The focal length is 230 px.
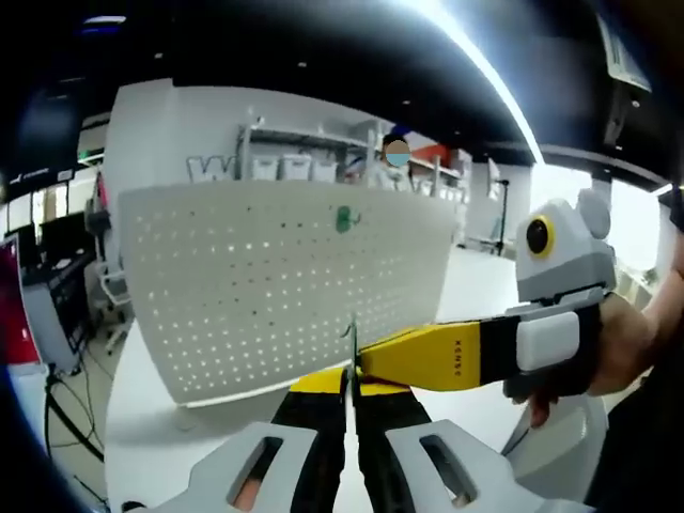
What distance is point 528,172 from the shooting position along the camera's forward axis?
356.8 cm

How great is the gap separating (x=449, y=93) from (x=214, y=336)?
358.9 centimetres

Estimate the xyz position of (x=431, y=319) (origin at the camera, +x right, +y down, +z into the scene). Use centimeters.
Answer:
(26.3, 17.6, 64.7)

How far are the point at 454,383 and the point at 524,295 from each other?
0.360ft

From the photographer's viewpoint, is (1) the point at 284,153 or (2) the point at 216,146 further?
(1) the point at 284,153

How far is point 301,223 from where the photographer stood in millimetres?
334

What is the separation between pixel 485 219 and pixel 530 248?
16.862 feet

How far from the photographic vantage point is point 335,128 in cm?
284.3

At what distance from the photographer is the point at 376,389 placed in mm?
80

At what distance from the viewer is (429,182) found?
10.765ft

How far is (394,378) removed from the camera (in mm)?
79

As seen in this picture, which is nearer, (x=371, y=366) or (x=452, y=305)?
(x=371, y=366)

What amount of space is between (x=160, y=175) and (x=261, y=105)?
4.874 feet

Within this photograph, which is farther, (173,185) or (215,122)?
(215,122)

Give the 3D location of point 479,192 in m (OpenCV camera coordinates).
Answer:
(3.020, -1.551, 4.326)

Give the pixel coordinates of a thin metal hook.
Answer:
[354,341]

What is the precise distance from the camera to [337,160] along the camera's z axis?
301.6 centimetres

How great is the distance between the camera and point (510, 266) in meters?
1.382
